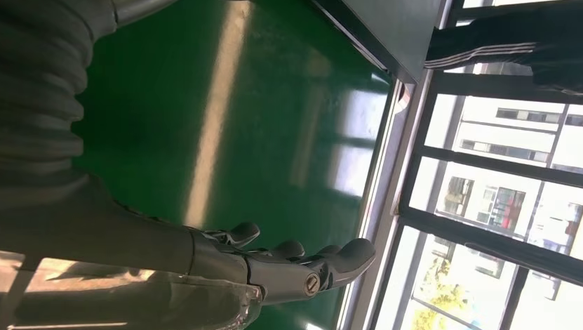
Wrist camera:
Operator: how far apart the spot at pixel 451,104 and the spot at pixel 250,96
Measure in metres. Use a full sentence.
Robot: distance from the spot at pixel 451,104 to the spot at pixel 250,96 is roughly 2.32 m
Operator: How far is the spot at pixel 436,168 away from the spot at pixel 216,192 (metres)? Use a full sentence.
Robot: A string stretched from the spot at pixel 436,168 to the spot at pixel 216,192 would measure 2.29 m.
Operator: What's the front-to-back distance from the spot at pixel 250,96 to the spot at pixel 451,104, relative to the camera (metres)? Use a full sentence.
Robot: The spot at pixel 451,104 is farther from the camera than the spot at pixel 250,96 by 1.91 m.
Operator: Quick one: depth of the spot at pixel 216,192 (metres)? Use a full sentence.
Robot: The spot at pixel 216,192 lies at roughly 0.38 m from the camera.
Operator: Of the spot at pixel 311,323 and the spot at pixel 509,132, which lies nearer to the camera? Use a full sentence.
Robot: In the comparison between the spot at pixel 311,323 and the spot at pixel 509,132, the closer to the camera is the spot at pixel 311,323.
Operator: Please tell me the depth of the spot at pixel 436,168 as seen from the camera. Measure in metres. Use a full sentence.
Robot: The camera is separated from the spot at pixel 436,168 by 2.32 m.
